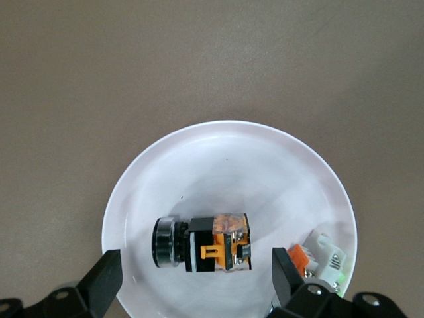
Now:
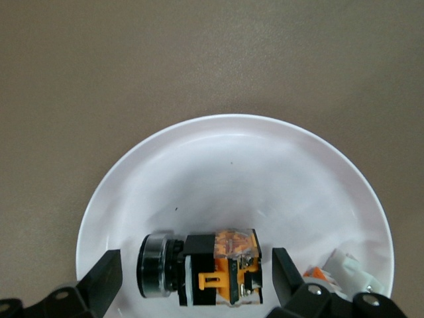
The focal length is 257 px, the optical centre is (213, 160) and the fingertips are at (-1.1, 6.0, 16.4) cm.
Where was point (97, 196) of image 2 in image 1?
[118, 188]
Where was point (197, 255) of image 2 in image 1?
[199, 231]
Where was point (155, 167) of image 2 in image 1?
[164, 163]
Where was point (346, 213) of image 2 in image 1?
[321, 201]
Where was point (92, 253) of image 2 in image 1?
[114, 233]
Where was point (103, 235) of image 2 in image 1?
[123, 219]
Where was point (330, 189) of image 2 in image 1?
[308, 181]
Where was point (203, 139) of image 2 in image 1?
[203, 140]
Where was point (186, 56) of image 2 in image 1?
[189, 72]
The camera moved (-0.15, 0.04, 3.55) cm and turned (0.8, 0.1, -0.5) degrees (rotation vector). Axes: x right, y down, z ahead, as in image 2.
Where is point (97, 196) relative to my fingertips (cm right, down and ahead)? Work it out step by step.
Match in image 1: (118, 188)
Lens distortion: small
Corrected for the turn = (118, 188) rotated by (-0.8, -0.1, 0.5) degrees = (117, 191)
Disparity in x = 117 - 97 = 20 px
Pixels from centre = 117 - 213 = -96 px
Depth = (focal length · move right - pixels from centre · move ahead) / disparity = (257 · (-0.15) - (-96) · 3.55) / 20 = (-38.55 - (-340.8)) / 20 = 302.25 / 20 = 15.1 cm
Right of the camera = (x - centre x) · depth / focal length = (97 - 213) · 15.1 / 257 = -6.8 cm
Down from the camera = (y - centre y) · depth / focal length = (196 - 160) · 15.1 / 257 = 2.1 cm
Offset = (right, down, depth) - fingertips = (-6.8, 2.1, 15.1) - (-1.1, 6.0, 16.4) = (-5.7, -3.9, -1.3) cm
Between the fingers? no
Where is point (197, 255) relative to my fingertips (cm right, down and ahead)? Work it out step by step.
Match in image 1: (199, 231)
Lens distortion: small
Corrected for the turn = (199, 231) rotated by (-0.8, -0.1, 0.5) degrees = (198, 235)
Disparity in y = 235 - 255 = -20 px
Pixels from centre = 235 - 160 = 75 px
Depth = (focal length · move down - pixels from centre · move ahead) / disparity = (257 · 0.04 - 75 · 3.55) / (-20) = (10.28 - 266.25) / (-20) = -255.97 / (-20) = 12.8 cm
Right of the camera = (x - centre x) · depth / focal length = (197 - 213) · 12.8 / 257 = -0.8 cm
Down from the camera = (y - centre y) · depth / focal length = (255 - 160) · 12.8 / 257 = 4.7 cm
Offset = (right, down, depth) - fingertips = (-0.8, 4.7, 12.8) - (-1.1, 6.0, 16.4) = (0.3, -1.3, -3.6) cm
Between the fingers? maybe
